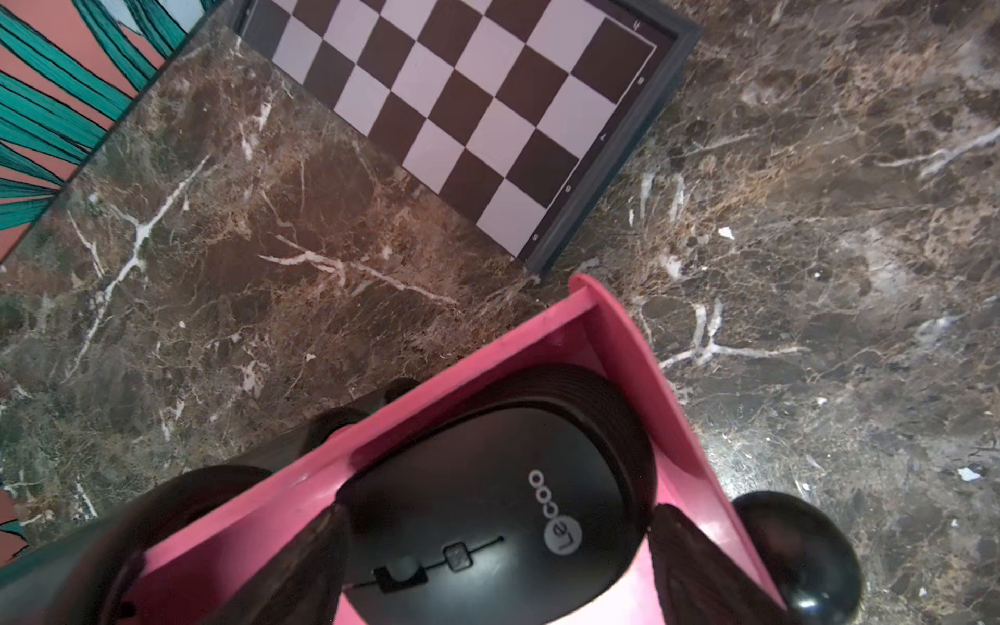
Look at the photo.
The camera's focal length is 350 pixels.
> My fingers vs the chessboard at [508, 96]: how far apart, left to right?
0.2 inches right
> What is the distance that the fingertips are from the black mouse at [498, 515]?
0.4 inches
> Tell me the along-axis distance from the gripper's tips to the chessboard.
5.8 inches
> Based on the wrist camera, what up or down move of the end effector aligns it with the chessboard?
4.1 inches up
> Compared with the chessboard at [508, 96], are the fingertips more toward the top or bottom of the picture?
bottom
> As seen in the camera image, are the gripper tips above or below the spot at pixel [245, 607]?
above
